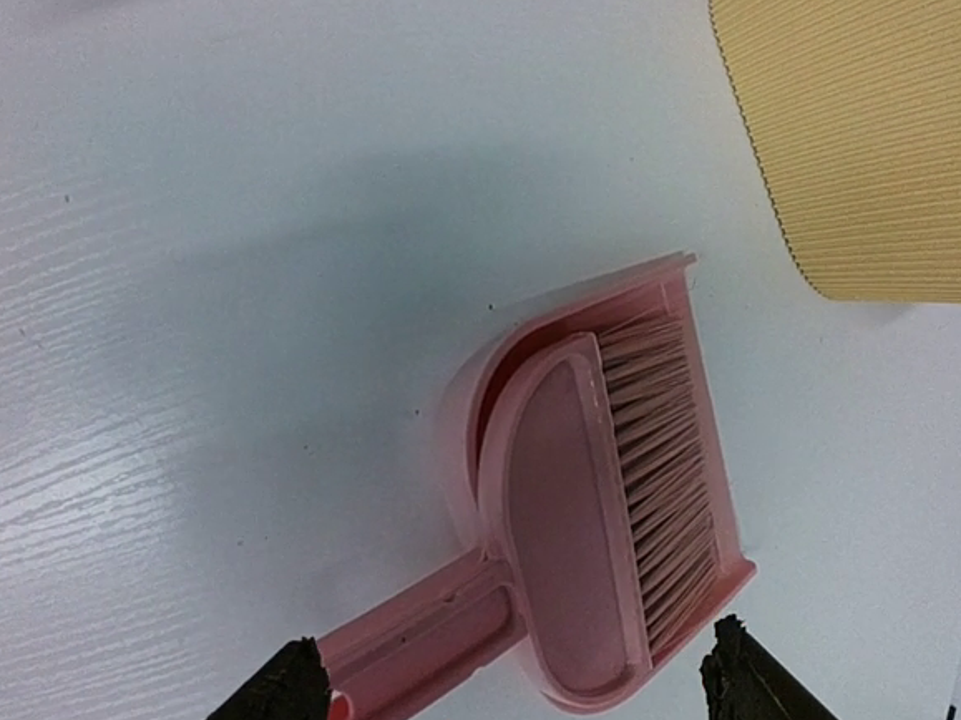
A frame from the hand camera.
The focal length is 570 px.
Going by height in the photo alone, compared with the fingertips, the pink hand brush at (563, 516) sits higher.
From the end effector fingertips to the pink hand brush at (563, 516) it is 7cm.
